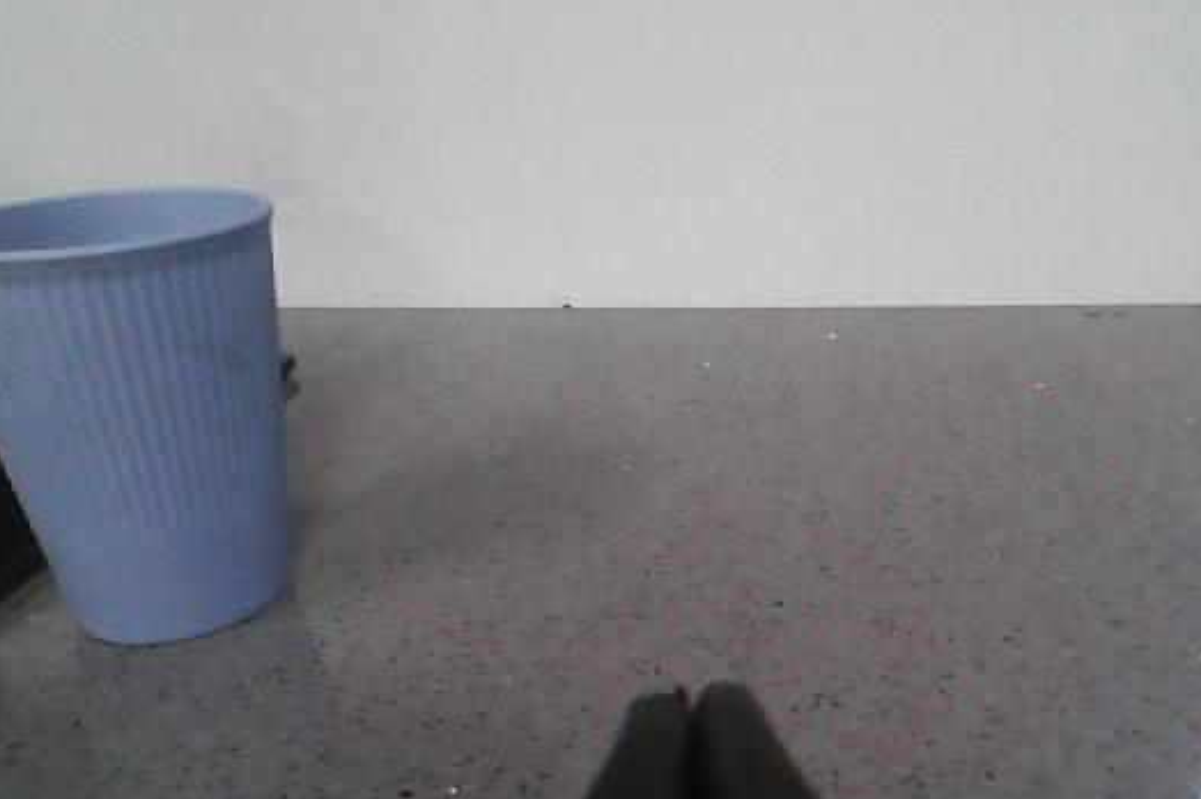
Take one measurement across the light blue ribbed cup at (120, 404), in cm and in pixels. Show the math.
Actual size ≈ 12.4 cm
Edges: (109, 191), (134, 640)
Size in the image = √((134 - 109)² + (640 - 191)²) = 450 px
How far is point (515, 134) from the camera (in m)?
0.552
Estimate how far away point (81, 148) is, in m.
0.581
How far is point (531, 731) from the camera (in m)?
0.259
